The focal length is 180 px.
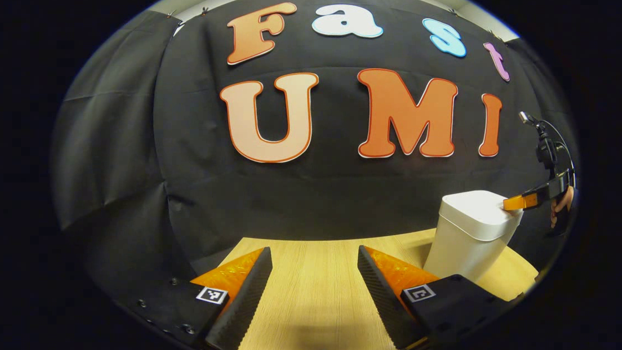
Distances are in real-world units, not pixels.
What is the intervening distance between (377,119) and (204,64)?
66.3cm

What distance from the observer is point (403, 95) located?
412 millimetres

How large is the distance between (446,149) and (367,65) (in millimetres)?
385

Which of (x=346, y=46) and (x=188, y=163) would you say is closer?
(x=346, y=46)

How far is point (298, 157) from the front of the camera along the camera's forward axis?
0.51m

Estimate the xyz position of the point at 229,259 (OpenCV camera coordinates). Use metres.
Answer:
(-0.270, 0.318, 0.484)

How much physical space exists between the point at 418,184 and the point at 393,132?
0.21 meters

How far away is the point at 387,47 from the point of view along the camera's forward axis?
1.223 feet

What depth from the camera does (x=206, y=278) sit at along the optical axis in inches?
3.22

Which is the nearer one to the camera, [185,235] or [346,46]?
[346,46]

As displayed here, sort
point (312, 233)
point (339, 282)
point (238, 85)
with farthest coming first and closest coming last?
point (312, 233)
point (238, 85)
point (339, 282)

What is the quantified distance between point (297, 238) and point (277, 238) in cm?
7.4

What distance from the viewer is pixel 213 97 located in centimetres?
50.4

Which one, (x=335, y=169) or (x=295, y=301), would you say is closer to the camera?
(x=295, y=301)

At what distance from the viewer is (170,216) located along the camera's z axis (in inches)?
17.07

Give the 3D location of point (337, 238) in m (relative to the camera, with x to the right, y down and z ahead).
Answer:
(0.089, 0.249, 0.576)

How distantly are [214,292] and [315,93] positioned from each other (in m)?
0.51

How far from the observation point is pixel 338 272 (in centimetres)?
42.6

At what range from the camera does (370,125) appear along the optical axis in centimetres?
45.4

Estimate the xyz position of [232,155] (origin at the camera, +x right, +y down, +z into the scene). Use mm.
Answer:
(-255, -73, 532)

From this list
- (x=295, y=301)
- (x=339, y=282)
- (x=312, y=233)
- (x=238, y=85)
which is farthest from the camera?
(x=312, y=233)

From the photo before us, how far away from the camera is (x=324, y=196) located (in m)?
0.53

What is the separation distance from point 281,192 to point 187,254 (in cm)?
44.4
